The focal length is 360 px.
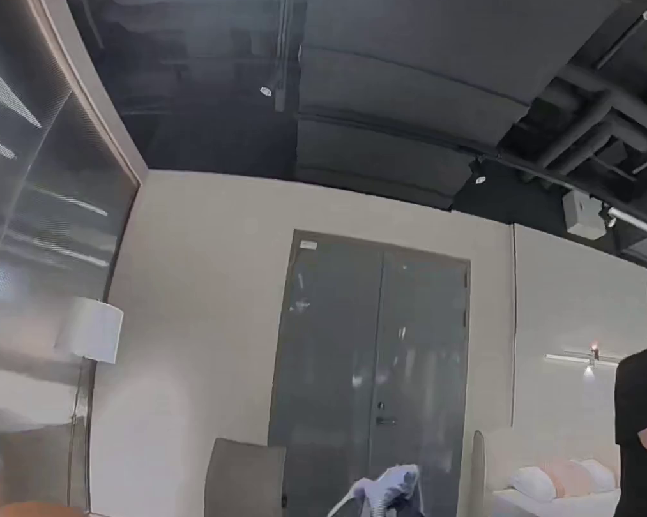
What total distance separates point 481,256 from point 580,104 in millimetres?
1624

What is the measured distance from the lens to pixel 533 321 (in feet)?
8.85

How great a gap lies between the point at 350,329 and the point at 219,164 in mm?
1760

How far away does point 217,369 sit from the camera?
2400 millimetres

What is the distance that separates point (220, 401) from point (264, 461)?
3.139 feet

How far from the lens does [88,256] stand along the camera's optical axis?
7.429 ft

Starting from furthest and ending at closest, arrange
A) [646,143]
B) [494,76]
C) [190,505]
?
1. [646,143]
2. [190,505]
3. [494,76]

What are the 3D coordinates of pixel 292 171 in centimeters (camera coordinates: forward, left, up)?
(302.9, 27.1, 73.1)

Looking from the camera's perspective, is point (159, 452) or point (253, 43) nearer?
point (159, 452)

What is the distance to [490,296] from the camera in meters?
2.76

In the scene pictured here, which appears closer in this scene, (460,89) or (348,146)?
(460,89)

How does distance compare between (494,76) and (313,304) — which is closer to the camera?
(494,76)

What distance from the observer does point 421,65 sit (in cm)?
177.1

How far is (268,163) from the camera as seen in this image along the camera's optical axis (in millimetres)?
3044

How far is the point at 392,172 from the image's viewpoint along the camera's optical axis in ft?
8.99

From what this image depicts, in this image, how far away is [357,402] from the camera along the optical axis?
239.1cm

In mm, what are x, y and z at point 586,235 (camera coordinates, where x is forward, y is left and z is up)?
(3118, -2662, 377)

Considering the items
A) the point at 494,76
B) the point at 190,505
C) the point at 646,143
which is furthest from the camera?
the point at 646,143

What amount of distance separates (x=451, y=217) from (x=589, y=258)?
5.130 feet

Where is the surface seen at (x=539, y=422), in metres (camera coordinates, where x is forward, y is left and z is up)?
(2.367, -1.749, -1.282)

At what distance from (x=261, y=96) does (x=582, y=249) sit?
136.14 inches

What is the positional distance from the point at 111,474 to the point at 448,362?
8.770 feet

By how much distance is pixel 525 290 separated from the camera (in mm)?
2794
